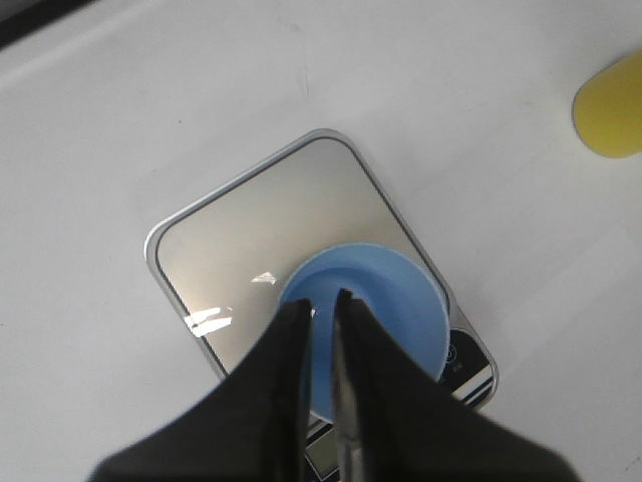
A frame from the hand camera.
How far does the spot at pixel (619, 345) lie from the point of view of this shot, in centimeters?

33.0

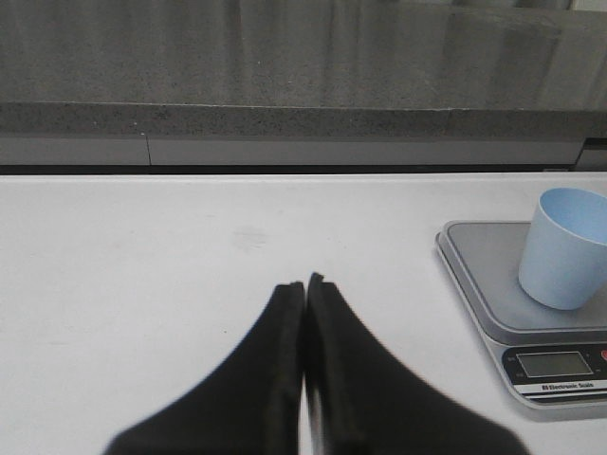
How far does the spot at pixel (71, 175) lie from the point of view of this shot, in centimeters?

54.8

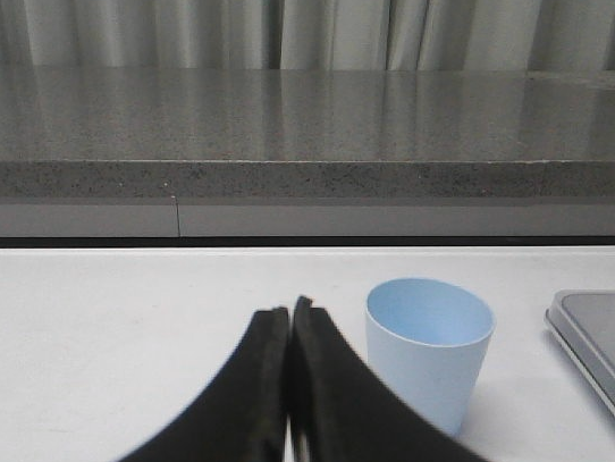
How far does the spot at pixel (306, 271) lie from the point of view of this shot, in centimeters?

52.9

